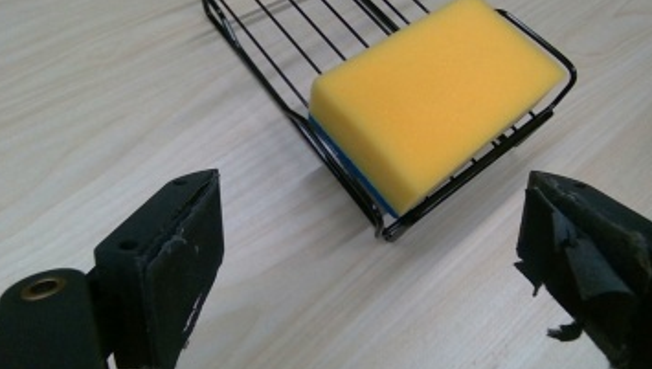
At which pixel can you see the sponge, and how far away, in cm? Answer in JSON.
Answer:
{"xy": [438, 92], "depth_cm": 17.6}

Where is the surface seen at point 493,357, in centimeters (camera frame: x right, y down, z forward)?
(8.5, 8.7, 20.1)

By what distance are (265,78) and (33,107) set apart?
0.133m

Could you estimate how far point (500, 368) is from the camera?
0.653 ft

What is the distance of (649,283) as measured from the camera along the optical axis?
62 millimetres

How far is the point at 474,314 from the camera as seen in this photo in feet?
0.684

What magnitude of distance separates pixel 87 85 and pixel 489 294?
261mm

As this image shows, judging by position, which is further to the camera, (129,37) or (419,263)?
(129,37)

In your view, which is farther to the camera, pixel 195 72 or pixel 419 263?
pixel 195 72

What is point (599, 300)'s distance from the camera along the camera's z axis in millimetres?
69

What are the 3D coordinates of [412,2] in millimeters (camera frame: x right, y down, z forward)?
(66, -139, 298)

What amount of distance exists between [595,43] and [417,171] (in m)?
0.249

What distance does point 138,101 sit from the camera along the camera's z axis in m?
0.239

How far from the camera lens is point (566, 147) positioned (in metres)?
0.258

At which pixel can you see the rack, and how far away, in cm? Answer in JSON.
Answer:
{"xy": [250, 15], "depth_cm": 27.5}

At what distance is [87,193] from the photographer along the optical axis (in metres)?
0.213

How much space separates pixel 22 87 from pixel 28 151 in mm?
45

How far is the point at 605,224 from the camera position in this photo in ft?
0.234

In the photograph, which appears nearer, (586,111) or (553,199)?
(553,199)
